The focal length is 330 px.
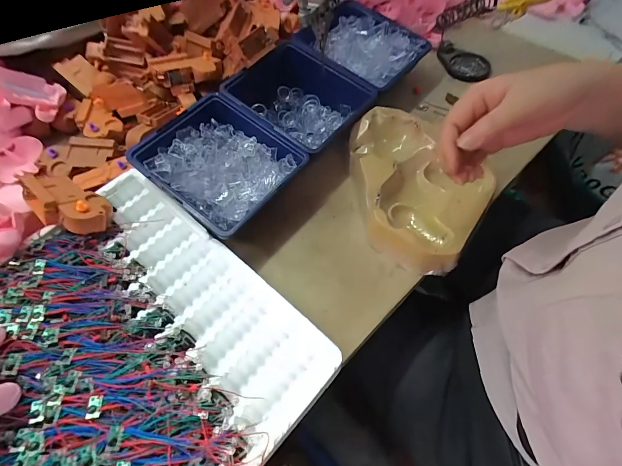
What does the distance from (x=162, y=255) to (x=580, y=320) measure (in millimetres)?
374

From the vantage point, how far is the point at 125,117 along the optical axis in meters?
0.501

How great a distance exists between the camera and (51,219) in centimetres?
36.3

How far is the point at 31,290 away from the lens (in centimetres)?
32.2

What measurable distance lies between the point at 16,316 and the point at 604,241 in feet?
1.550

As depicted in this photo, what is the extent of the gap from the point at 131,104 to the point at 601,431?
58.2 centimetres

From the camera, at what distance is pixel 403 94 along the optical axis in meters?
0.507

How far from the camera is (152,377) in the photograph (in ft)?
0.917

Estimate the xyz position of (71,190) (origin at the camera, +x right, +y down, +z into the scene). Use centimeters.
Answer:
(-27.0, -4.8, 37.7)

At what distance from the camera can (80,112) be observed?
0.494 m

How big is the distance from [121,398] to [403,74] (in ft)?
1.675

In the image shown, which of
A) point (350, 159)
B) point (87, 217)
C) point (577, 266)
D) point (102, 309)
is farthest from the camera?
point (350, 159)

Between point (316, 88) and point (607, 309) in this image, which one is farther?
point (316, 88)

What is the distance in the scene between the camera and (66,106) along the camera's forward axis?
51.0cm

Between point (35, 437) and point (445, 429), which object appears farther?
point (445, 429)

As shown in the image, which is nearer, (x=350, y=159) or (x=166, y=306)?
(x=166, y=306)

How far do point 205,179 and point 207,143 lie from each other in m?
0.070

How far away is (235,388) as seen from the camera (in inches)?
12.01

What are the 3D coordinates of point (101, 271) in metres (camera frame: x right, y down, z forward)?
(-0.213, 0.039, 0.339)

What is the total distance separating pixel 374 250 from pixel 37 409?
1.101 feet

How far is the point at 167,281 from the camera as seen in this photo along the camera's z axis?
36.5 cm

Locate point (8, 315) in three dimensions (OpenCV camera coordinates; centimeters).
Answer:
(-27.9, 7.6, 30.8)

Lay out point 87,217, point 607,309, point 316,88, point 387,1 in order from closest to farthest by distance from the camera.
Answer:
point 607,309
point 87,217
point 316,88
point 387,1
